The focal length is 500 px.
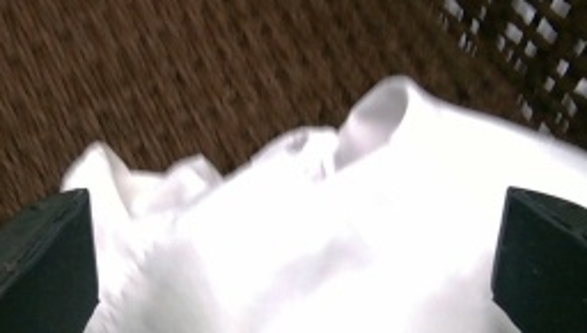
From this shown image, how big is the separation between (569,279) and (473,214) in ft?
0.154

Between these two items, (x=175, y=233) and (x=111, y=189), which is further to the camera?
(x=111, y=189)

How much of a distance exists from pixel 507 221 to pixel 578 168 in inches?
2.28

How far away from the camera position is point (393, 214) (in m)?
0.125

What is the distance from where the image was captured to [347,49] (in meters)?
0.227

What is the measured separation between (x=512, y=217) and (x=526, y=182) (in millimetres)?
42

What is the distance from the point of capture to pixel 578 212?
8.9 centimetres

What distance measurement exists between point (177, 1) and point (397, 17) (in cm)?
10.4

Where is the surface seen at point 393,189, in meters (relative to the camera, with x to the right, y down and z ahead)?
(0.025, 0.006, 0.128)

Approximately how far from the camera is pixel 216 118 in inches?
8.33

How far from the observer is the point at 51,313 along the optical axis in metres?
0.072

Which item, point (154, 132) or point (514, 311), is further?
point (154, 132)

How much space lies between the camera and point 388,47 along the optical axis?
227 mm

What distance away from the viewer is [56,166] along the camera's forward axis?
201 mm

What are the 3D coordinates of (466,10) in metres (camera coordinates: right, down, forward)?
(0.073, -0.066, 0.223)

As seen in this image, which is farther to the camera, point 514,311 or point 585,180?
point 585,180

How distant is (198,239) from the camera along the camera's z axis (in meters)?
0.114

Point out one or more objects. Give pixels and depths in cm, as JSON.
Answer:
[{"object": "cloth", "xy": [308, 301], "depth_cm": 11.1}]
